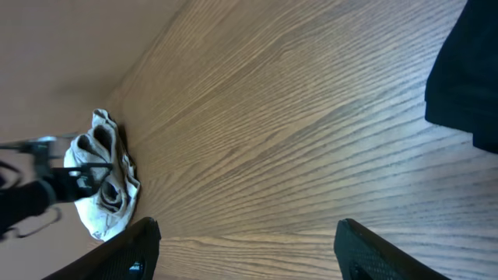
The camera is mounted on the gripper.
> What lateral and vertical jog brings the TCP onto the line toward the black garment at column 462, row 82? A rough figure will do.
15 centimetres to the right, then 3 centimetres up
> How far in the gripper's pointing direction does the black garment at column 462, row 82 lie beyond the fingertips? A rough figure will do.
~11 centimetres
